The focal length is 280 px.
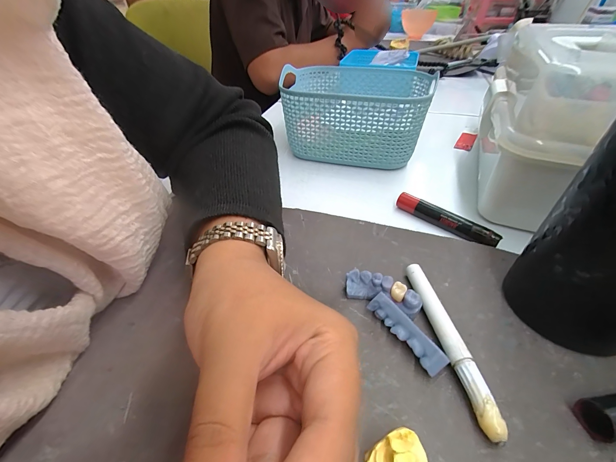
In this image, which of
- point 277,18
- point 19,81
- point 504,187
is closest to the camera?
point 19,81

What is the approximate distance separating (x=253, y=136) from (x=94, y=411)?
0.705 feet

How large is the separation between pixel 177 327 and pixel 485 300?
0.209 meters

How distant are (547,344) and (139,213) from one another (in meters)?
0.261

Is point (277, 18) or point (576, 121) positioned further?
point (277, 18)

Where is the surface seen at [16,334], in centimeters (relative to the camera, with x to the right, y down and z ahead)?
(-12.8, 4.6, 12.5)

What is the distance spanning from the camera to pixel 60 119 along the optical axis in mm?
133

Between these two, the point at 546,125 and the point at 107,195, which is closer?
the point at 107,195

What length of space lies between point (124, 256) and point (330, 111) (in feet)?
0.764

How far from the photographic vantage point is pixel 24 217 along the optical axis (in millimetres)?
119

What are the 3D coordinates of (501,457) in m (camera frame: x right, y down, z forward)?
(0.090, 0.105, 0.132)

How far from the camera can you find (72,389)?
0.158 meters

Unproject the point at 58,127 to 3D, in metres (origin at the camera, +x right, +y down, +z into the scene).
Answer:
(-0.116, -0.048, 0.132)

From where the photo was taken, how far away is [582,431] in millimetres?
139

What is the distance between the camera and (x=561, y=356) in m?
0.167

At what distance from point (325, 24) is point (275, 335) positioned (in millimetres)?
1105

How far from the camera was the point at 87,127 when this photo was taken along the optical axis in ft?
0.463

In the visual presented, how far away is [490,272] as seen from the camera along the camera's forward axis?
0.215 metres

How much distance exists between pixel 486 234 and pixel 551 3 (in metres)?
0.941

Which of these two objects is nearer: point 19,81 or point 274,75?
point 19,81

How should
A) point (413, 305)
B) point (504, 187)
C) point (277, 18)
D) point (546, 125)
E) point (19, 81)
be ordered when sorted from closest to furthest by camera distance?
point (19, 81)
point (413, 305)
point (546, 125)
point (504, 187)
point (277, 18)

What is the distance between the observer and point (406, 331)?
17.0 cm

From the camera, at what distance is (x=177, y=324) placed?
187 mm
